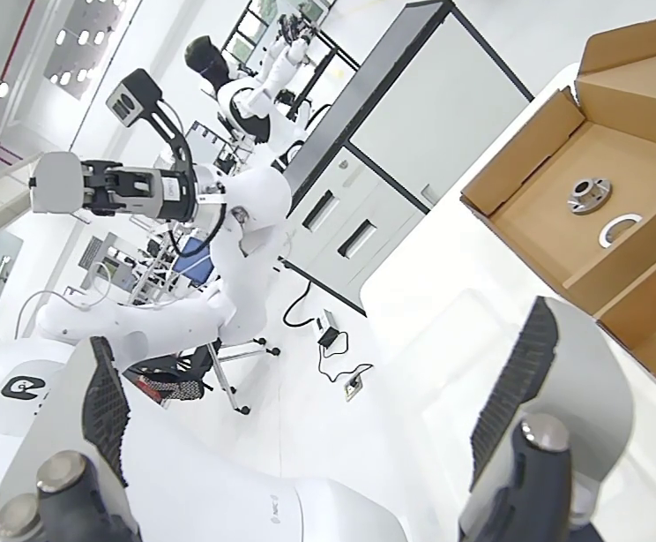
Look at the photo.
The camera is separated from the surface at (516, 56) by 254.1 cm.
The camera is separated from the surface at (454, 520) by 45.8 cm.
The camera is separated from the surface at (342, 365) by 238.5 cm.
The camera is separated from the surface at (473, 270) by 69.3 cm.
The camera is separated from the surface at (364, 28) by 467.1 cm.
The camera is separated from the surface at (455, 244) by 77.7 cm.
